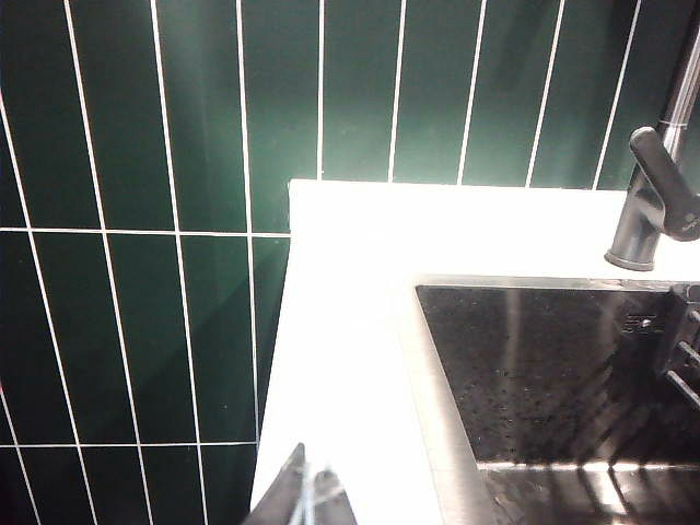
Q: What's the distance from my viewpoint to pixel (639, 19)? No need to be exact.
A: 0.49 m
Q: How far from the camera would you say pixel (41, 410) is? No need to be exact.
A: 0.63 m
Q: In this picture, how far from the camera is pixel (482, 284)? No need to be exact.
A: 0.44 m
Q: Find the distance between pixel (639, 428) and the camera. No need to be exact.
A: 0.51 m
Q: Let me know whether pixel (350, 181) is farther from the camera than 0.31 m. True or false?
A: true
